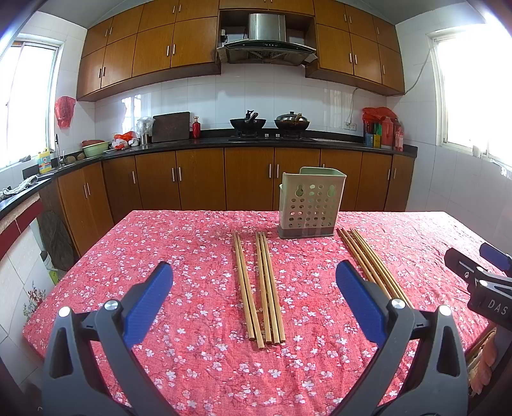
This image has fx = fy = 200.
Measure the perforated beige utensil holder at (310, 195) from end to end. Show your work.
Actual size ~ 15.3 cm
Endpoints: (310, 236), (313, 167)
Apparent size = sqrt((313 - 310)**2 + (236 - 167)**2) = 69 px
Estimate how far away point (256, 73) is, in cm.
165.9
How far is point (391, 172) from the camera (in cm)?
154.6
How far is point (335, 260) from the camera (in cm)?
33.9
